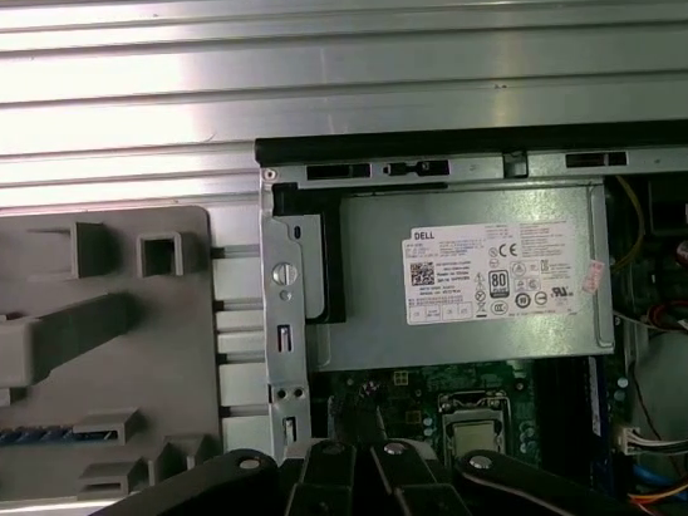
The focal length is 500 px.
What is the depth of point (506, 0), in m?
0.387
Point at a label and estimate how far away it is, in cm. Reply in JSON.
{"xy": [481, 271], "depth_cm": 22.0}
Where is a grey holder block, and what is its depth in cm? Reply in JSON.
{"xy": [93, 251], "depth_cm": 35.1}
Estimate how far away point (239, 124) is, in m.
0.379
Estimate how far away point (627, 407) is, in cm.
35.9
